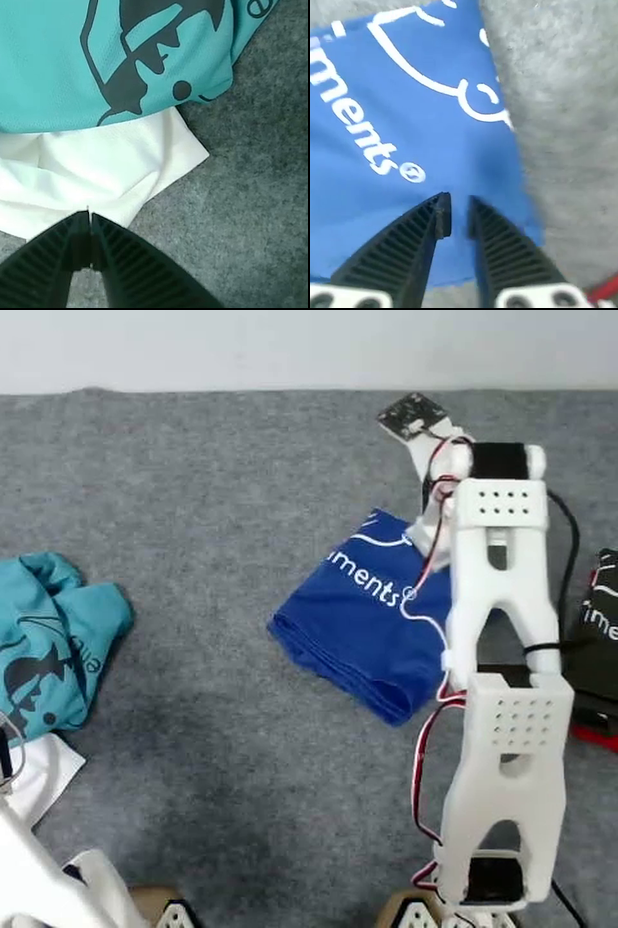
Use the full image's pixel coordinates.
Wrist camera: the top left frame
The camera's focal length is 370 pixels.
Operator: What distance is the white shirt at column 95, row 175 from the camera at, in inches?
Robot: Close to 7.3 inches.
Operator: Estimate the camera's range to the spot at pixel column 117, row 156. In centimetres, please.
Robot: Its depth is about 18.8 centimetres.
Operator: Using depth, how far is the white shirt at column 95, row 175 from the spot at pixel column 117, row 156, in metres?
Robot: That's roughly 0.015 metres.
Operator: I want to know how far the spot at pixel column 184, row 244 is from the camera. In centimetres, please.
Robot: It's about 22.2 centimetres away.
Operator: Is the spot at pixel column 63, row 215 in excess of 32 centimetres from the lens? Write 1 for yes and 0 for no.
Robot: 0
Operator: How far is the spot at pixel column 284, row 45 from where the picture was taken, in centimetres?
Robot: The depth is 21.2 centimetres.
